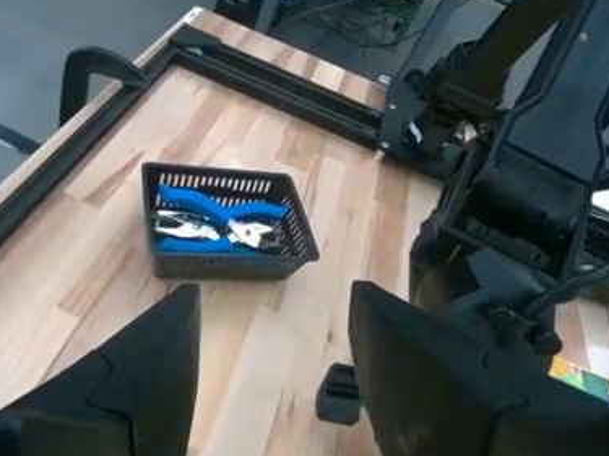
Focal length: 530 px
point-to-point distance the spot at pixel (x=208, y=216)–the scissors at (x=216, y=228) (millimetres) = 19
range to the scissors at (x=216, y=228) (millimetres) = 502
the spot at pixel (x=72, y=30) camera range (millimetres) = 2193
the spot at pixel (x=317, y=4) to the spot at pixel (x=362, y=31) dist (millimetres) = 286
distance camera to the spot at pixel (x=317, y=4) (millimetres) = 2641
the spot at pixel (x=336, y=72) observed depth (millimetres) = 853
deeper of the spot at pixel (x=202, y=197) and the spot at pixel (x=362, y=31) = spot at pixel (x=362, y=31)
